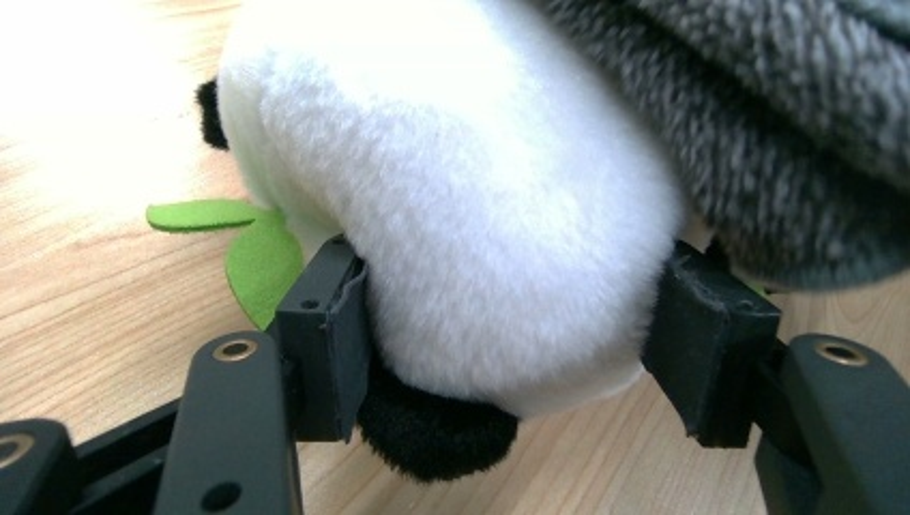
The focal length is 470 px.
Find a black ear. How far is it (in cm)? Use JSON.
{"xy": [441, 438], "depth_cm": 9.8}
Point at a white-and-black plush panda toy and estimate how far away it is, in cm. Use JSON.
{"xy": [434, 136], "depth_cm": 9.5}
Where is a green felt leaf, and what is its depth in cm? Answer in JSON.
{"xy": [219, 213], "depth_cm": 16.6}
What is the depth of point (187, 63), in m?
0.21
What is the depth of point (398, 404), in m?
0.10
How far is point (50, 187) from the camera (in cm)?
15.7
